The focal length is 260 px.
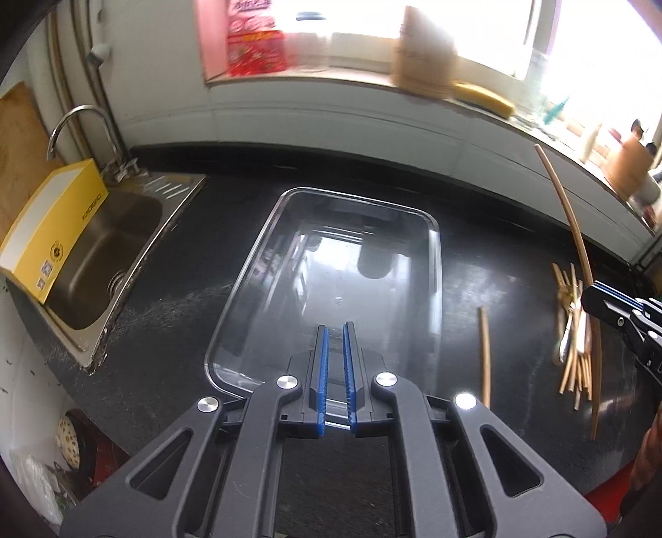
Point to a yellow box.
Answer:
(54, 231)

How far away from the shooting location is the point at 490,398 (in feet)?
0.75

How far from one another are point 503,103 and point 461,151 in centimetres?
11.7

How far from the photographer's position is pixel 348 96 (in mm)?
324

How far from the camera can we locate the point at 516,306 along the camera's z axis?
30.0 centimetres

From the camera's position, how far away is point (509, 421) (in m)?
0.21

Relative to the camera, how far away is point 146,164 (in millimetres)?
472

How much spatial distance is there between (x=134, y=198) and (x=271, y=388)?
546 mm

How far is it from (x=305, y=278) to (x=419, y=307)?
14.1 cm

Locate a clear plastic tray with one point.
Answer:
(265, 231)

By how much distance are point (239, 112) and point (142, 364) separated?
17.00 inches

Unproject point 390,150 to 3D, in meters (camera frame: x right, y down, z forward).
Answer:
(0.098, -0.198, 0.386)

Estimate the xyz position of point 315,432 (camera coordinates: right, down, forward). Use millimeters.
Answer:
(-5, 46, 62)

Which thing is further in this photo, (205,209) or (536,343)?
(205,209)

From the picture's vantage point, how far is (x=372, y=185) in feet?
1.39

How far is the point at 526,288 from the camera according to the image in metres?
0.32

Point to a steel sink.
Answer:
(103, 257)

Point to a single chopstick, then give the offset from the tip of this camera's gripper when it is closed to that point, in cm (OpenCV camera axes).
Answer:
[485, 355], offset (18.9, 7.2, 12.8)

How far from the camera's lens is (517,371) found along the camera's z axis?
0.25 metres

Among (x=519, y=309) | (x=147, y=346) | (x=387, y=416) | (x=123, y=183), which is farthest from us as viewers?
(x=123, y=183)

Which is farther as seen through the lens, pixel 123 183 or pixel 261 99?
pixel 123 183
